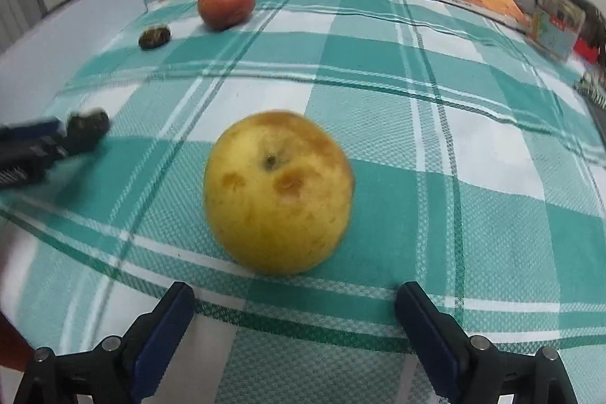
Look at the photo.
the yellow apple near (280, 192) camera range ... 3.6 in
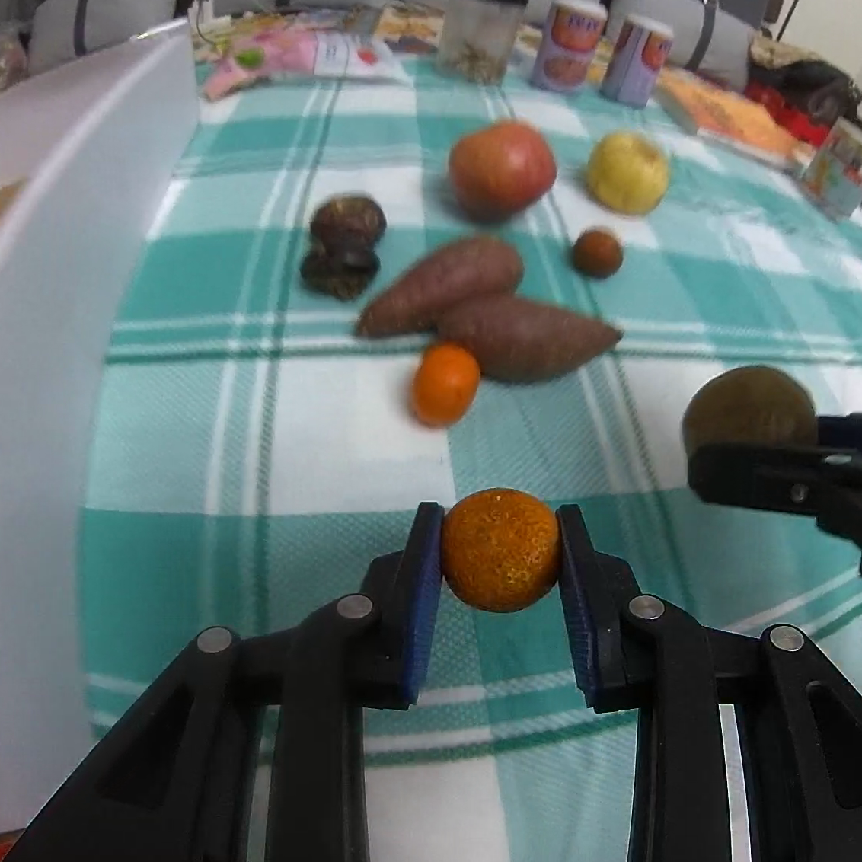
the red apple near (499, 168) camera range ... 9.7 in
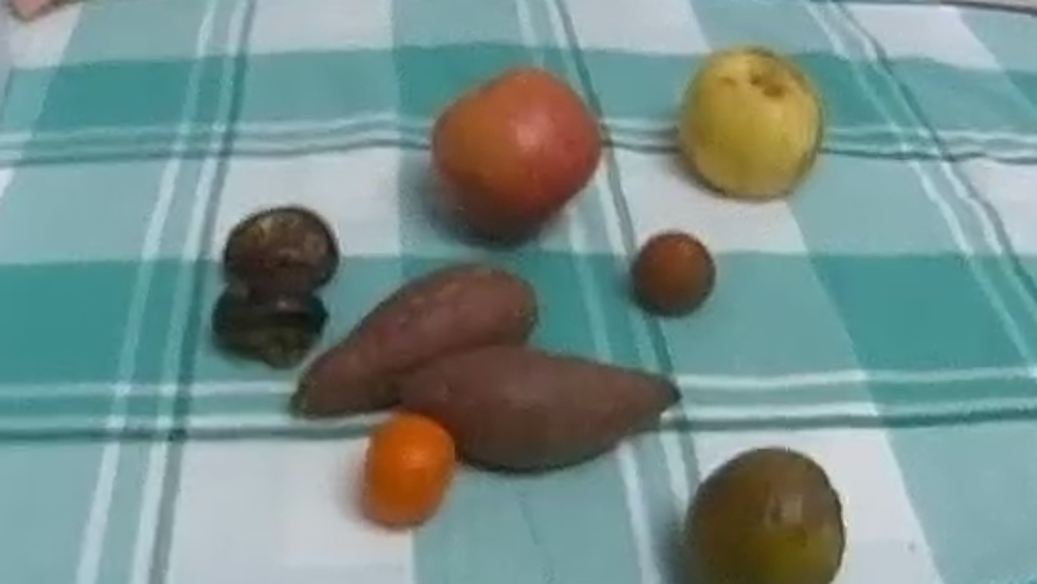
the yellow apple near (748, 120) camera range ... 18.5 in
